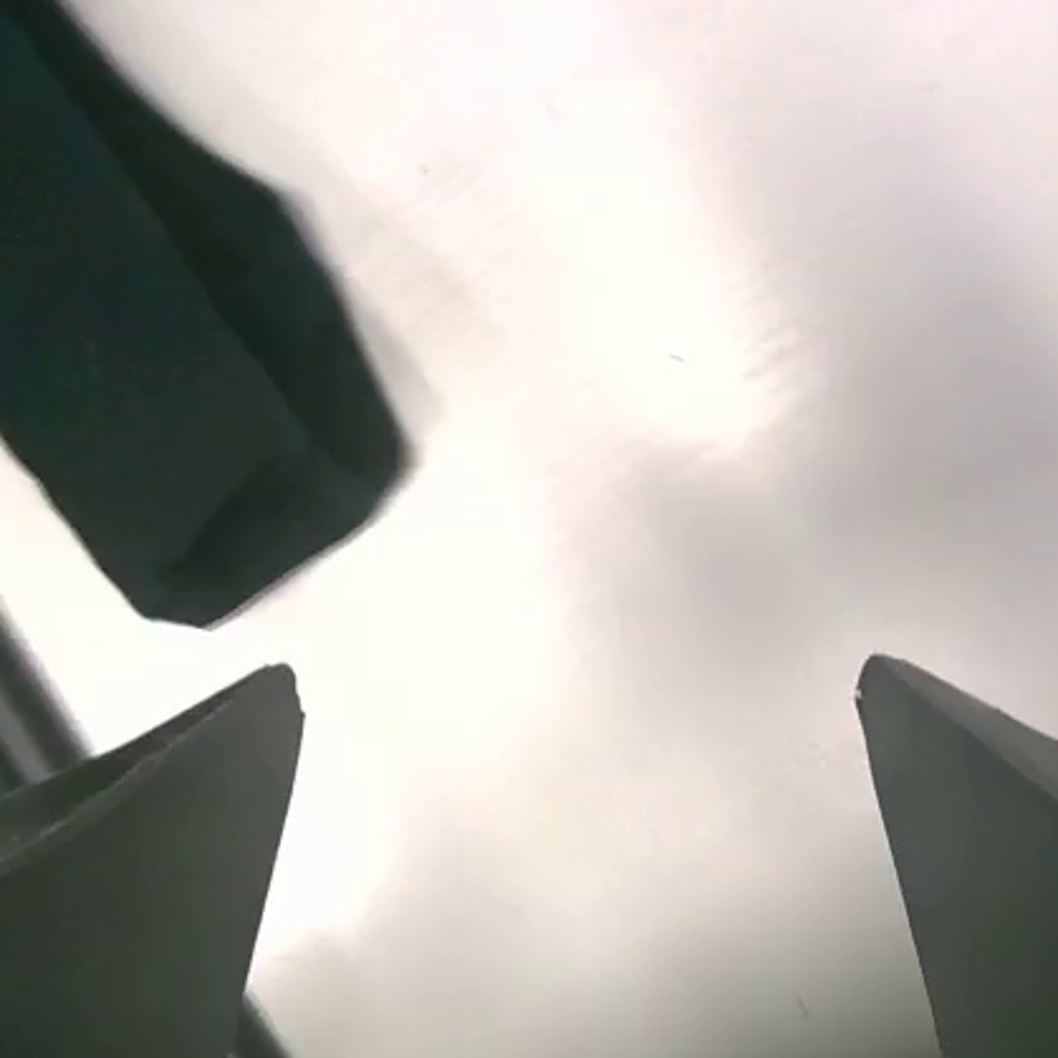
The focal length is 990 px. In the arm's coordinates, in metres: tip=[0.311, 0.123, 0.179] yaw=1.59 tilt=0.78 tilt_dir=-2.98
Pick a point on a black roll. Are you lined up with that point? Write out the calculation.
Black roll: at (107, 332)
Where the gripper would land, going straight down: (662, 547)
Gap right in the image: about -0.185 m
Gap up in the image: about 0.073 m
Image right, in the arm's axes = (cos(yaw), sin(yaw)) = (cos(1.59), sin(1.59)) = (-0.019, 1.000)
Image up, in the arm's axes = (-sin(yaw), cos(yaw)) = (-1.000, -0.019)
Move = gap right * image right + gap up * image up = -0.185 * (-0.019, 1.000) + 0.073 * (-1.000, -0.019) = (-0.069, -0.186) m
New position = tip + move = (0.311, 0.123) + (-0.069, -0.186) = (0.242, -0.063) m
Distance to move = sqrt((-0.069)^2 + (-0.186)^2) = 0.198 m
Lined up (within 0.02 m)? 0.198 >= 0.02, so no
